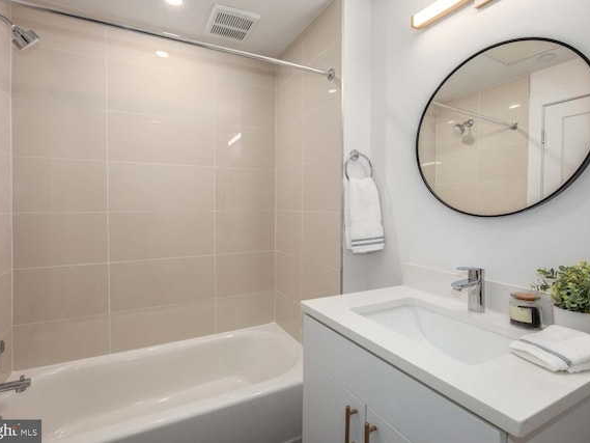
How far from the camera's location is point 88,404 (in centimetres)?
164

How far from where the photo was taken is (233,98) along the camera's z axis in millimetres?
2048

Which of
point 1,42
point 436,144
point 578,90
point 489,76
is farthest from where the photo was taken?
point 1,42

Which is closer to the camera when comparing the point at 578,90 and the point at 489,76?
the point at 578,90

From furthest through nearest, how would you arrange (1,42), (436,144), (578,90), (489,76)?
1. (1,42)
2. (436,144)
3. (489,76)
4. (578,90)

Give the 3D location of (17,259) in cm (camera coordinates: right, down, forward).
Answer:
(-144, 20, 158)

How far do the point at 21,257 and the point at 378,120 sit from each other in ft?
6.53

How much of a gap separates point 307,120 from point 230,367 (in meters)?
1.68

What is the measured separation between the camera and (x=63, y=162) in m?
1.65

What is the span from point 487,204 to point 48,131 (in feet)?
6.96

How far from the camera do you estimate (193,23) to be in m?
1.74

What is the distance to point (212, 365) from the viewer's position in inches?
77.5

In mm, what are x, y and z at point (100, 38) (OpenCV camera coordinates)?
(-1094, -1028, 1702)

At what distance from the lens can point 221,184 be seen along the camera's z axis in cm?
203

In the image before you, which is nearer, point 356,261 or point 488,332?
point 488,332

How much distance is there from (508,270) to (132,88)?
6.84 ft

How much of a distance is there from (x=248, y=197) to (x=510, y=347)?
1.73 metres

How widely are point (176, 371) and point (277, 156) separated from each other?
1.57m

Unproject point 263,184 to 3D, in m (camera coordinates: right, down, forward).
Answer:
(-0.22, -0.27, 2.17)

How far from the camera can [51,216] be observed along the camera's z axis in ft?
5.38

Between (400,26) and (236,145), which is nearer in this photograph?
(400,26)

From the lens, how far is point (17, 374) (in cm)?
159

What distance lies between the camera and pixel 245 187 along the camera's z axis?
6.92 ft
